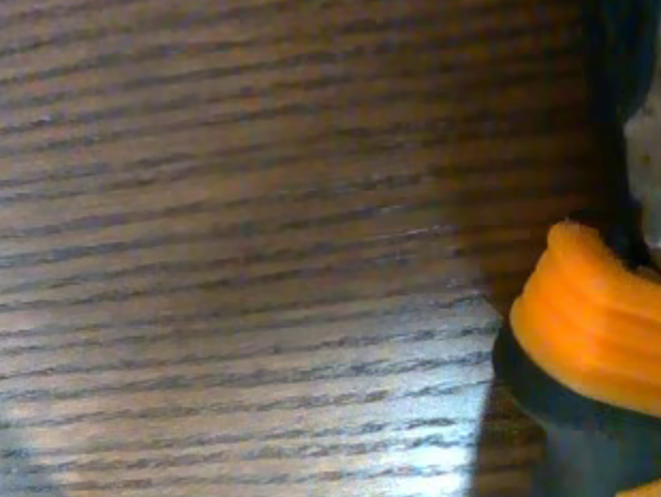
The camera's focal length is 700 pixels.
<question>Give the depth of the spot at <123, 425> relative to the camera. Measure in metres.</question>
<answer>The camera is 0.088 metres from the spot at <123, 425>.</answer>
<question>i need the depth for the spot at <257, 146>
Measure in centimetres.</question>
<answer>Roughly 7.4 centimetres from the viewpoint.</answer>
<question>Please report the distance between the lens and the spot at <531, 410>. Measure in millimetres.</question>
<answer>Depth: 67 millimetres.</answer>
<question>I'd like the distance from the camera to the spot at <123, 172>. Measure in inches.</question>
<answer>3.0 inches from the camera.</answer>
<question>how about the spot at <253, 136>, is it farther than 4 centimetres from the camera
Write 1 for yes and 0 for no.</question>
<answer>1</answer>
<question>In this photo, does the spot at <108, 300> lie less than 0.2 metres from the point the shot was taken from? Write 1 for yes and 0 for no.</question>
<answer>1</answer>
